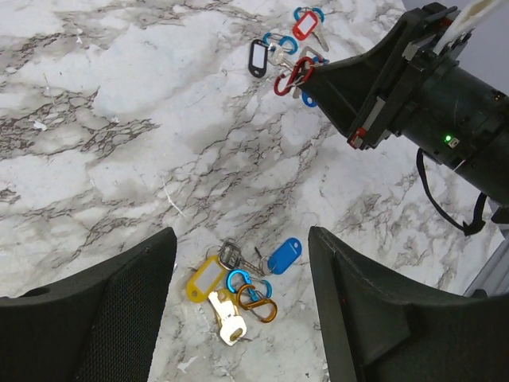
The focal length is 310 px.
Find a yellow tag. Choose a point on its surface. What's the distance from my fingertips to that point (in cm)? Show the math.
Where the fingertips would meet: pixel (242, 234), depth ~ 14.9 cm
Yellow tag: pixel (211, 272), depth ~ 28.0 cm
Forward = object depth - fingertip depth = 28.0 - 14.9 = 13.1 cm
Right of the fingertips ~ -3.4 cm
Down from the fingertips ~ 5.1 cm
Total distance = sqrt(forward**2 + right**2 + down**2) = sqrt(13.1**2 + (-3.4)**2 + 5.1**2) = 14.5 cm
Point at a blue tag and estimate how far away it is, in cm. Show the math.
Position in the image: (287, 254)
Opposite edges: (277, 248), (291, 262)
Size in pixels = sqrt((291 - 277)**2 + (262 - 248)**2) = 20 px
True size ~ 2.1 cm
Distance = focal length * true size / size in pixels = 310 * 2.1 / 20 = 32.5 cm
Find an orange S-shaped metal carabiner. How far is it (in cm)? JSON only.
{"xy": [248, 306], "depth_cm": 28.8}
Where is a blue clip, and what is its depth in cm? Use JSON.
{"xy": [322, 16], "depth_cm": 43.9}
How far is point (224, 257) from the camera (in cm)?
29.3
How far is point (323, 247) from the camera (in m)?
0.119
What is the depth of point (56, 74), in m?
0.252
